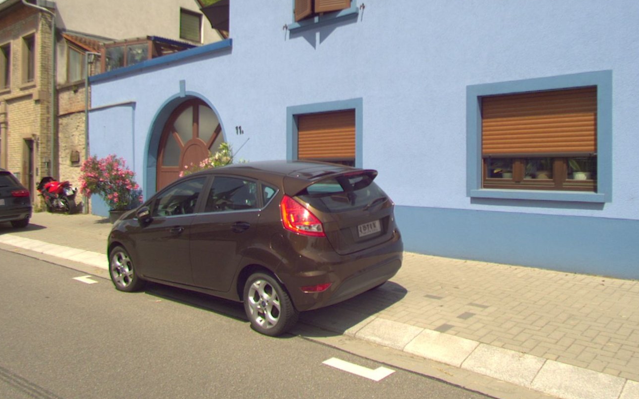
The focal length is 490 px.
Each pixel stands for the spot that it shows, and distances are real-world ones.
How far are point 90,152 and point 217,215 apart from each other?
11553 mm

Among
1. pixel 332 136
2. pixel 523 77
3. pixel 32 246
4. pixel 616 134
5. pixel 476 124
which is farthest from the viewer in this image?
pixel 32 246

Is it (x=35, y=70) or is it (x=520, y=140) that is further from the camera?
(x=35, y=70)

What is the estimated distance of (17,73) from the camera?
1720 cm

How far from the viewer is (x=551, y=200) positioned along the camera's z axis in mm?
6084

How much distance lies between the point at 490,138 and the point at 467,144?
320 millimetres

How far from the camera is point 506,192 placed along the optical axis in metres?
6.43

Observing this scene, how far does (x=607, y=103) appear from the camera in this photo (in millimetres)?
5603

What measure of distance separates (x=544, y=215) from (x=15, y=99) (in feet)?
59.0

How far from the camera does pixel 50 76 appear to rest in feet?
53.3

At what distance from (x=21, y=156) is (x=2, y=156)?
5.10 feet

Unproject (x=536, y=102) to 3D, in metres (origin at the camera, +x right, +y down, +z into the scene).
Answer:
(2.85, -1.24, 6.30)

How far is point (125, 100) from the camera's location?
43.5 ft

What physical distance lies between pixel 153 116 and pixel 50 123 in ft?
20.2

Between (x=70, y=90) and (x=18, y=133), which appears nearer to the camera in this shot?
(x=70, y=90)

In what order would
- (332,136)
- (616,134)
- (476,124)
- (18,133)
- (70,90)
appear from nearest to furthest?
(616,134) → (476,124) → (332,136) → (70,90) → (18,133)

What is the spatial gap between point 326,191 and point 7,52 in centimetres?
1892

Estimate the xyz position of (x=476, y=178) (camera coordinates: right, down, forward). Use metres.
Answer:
(2.17, -0.29, 6.72)

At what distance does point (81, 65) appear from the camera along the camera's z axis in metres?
15.7

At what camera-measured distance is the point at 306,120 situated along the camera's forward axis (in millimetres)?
9048

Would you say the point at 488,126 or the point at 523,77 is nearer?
the point at 523,77

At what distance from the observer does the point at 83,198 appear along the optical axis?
49.1 ft

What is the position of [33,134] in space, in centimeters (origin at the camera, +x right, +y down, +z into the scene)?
(-946, -214, 1642)
